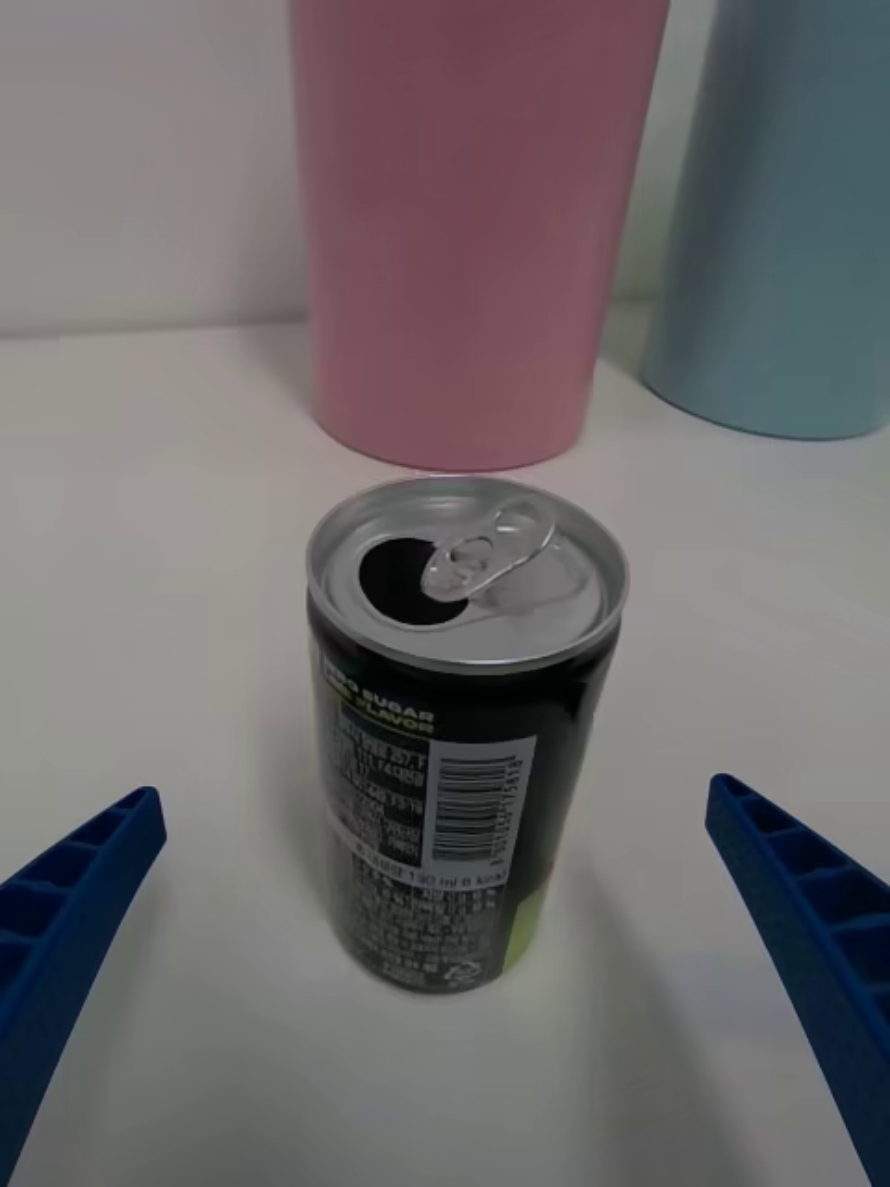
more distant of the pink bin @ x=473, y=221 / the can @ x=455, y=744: The pink bin.
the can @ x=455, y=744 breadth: 5 centimetres.
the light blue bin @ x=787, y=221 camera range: 35 centimetres.
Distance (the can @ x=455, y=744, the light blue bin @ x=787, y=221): 36 centimetres.
